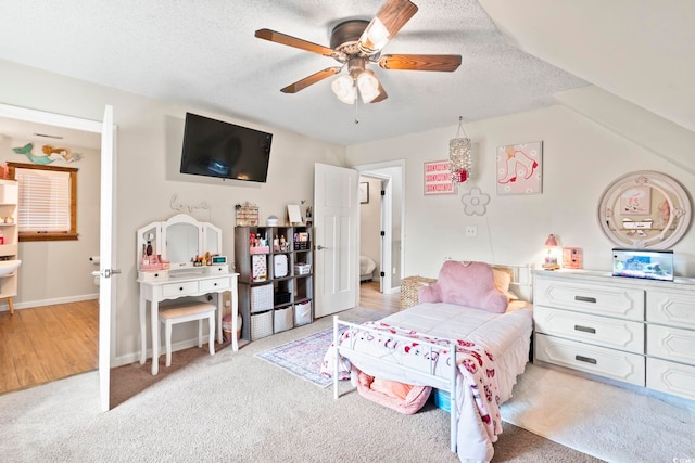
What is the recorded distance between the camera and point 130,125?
301cm

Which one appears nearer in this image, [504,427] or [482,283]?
[504,427]

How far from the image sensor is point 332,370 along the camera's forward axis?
8.29ft

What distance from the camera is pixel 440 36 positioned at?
2.06 meters

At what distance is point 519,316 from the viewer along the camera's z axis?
2854mm

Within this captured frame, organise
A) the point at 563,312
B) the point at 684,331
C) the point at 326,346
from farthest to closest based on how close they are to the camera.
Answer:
the point at 326,346, the point at 563,312, the point at 684,331

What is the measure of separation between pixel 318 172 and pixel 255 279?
159 centimetres

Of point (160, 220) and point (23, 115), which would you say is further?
point (160, 220)

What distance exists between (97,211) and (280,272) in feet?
11.7

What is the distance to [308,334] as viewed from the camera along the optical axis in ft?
12.4

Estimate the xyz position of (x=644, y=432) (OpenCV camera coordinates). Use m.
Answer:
(1.75, 1.19, 2.02)

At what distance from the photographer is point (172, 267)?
3217mm

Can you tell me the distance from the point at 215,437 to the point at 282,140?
3.20 m

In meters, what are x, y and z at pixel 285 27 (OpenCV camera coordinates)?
(-0.36, -1.19, 2.00)

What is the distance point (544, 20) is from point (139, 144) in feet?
10.3

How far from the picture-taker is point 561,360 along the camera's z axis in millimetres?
2838

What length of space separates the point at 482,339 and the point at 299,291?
102 inches

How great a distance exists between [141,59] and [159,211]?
1347 mm

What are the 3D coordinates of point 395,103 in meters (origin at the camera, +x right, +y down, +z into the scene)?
(0.45, -1.21, 3.22)

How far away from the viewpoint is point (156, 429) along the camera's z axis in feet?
6.69

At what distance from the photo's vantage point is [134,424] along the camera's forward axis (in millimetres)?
2092

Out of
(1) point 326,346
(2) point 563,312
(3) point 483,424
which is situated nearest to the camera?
(3) point 483,424

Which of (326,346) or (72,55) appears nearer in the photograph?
(72,55)
